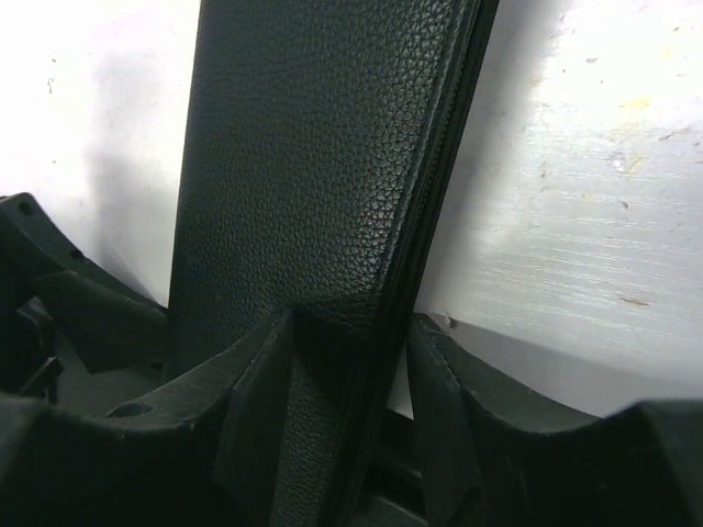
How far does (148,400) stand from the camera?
7.9 centimetres

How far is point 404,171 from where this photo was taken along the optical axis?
0.124 m

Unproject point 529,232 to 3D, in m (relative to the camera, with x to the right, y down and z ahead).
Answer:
(0.047, -0.008, 0.125)

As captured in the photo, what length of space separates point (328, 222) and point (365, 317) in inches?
1.18

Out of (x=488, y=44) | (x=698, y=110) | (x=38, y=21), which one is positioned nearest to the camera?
(x=698, y=110)

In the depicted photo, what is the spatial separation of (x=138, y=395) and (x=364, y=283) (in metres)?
0.190

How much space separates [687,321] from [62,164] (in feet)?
1.053

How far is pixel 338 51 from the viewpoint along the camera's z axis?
13.2 centimetres

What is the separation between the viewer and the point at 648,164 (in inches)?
4.17

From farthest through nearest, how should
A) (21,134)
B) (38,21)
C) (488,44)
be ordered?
(21,134) > (38,21) > (488,44)

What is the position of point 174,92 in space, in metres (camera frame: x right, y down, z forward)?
(-0.078, -0.075, 0.210)

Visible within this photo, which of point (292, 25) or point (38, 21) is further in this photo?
point (38, 21)

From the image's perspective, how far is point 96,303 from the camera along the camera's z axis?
0.772ft

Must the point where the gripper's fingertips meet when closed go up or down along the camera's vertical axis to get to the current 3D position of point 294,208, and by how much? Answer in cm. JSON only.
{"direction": "up", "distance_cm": 3.5}

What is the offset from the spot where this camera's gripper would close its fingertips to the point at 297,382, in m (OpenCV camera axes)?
(-0.018, 0.021, 0.009)

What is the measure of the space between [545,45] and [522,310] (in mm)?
68

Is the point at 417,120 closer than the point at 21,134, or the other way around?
the point at 417,120

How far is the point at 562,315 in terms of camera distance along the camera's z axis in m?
0.123

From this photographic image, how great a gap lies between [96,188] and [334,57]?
0.194 meters

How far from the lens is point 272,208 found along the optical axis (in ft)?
0.511

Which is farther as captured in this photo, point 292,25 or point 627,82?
point 292,25

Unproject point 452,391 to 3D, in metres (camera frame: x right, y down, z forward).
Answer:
(0.018, 0.023, 0.085)

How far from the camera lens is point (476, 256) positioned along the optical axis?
136 mm

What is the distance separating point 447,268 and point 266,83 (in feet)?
0.267

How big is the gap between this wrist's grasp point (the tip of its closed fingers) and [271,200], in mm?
47

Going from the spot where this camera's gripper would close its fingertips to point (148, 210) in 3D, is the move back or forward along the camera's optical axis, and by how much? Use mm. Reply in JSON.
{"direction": "forward", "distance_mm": 90}

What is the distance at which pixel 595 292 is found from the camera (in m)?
0.117
